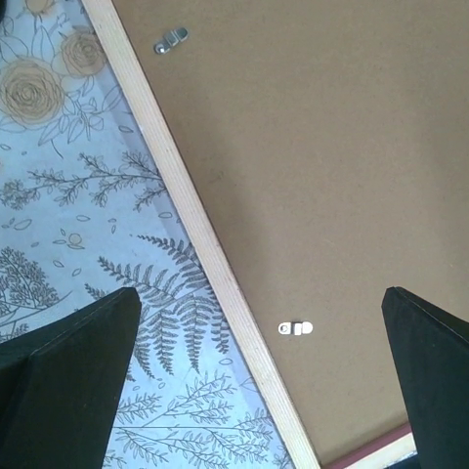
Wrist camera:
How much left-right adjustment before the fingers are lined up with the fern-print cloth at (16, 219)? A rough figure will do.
Left: 156 millimetres
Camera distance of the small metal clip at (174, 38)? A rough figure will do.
Around 264 millimetres
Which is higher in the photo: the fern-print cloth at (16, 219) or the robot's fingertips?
The fern-print cloth at (16, 219)
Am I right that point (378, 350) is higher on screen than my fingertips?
No
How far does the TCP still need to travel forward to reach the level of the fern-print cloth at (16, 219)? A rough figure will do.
Around 94 millimetres
